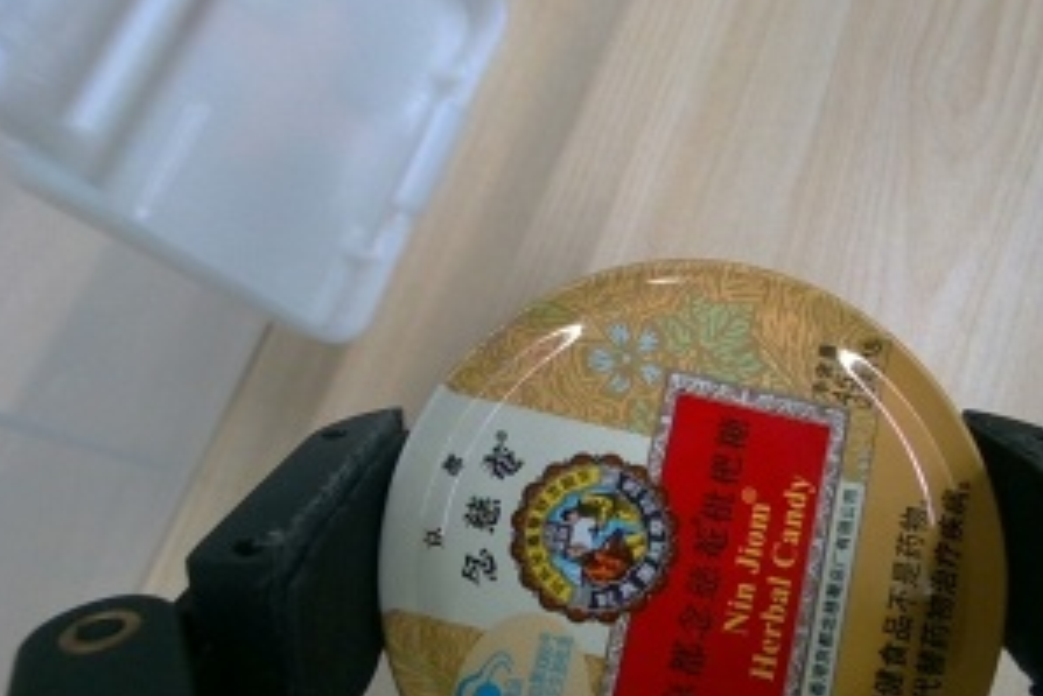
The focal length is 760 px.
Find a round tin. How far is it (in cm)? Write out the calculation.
Pixel: (691, 561)
Edges: (383, 543), (999, 543)
Size in the image = 999 - 383 = 616 px
Actual size ≈ 6.5 cm
Depth = focal length · actual size / size in the image = 760 · 6.5 / 616 = 8.0 cm
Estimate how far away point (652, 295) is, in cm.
8.2
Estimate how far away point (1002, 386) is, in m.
0.179
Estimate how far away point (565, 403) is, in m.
0.081
